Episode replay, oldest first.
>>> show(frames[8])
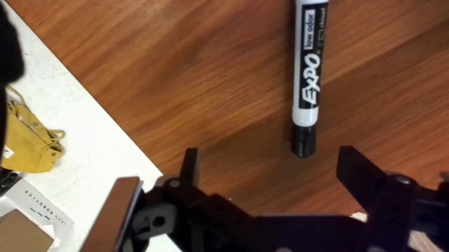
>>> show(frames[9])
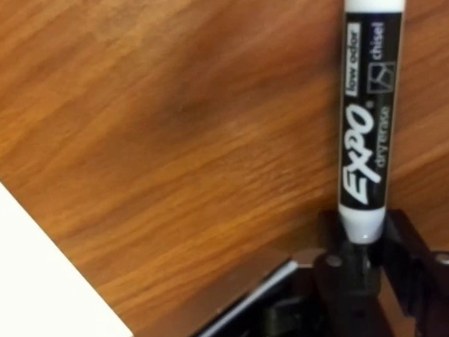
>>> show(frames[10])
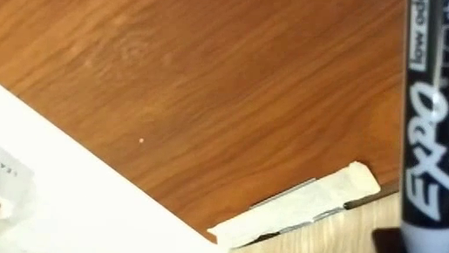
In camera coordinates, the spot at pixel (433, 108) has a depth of 13.3 cm.
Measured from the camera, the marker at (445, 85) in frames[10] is 13.0 cm away.
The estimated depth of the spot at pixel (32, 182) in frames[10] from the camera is 163.2 cm.
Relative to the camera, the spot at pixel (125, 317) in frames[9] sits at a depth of 20.8 cm.
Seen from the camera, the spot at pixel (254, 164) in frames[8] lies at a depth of 21.5 cm.
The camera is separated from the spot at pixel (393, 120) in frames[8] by 19.5 cm.
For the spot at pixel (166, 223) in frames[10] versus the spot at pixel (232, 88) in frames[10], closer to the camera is the spot at pixel (232, 88) in frames[10].
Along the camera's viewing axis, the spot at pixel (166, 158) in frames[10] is 36.6 cm out.
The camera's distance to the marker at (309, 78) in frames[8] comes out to 16.0 cm.
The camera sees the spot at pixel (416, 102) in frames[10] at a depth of 13.5 cm.
